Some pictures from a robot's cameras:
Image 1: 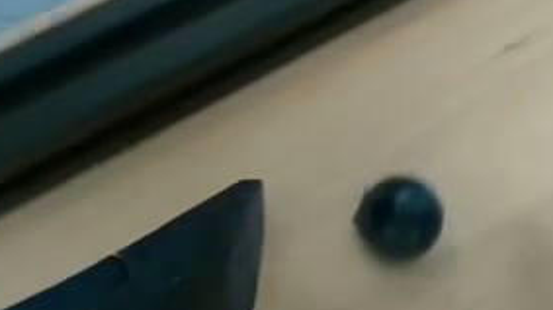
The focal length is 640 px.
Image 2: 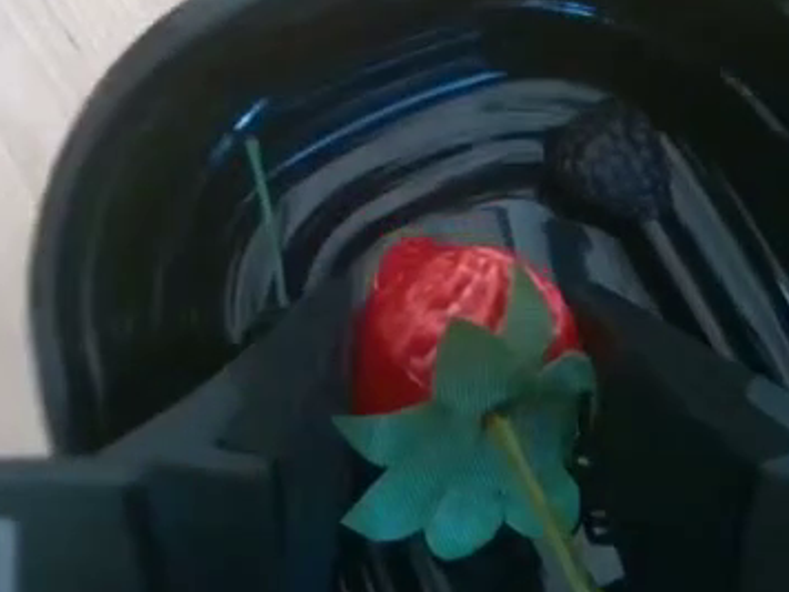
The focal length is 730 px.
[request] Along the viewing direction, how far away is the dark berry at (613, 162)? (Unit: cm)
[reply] 15.3cm
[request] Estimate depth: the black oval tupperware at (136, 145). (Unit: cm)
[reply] 12.6cm
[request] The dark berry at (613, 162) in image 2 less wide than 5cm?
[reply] yep
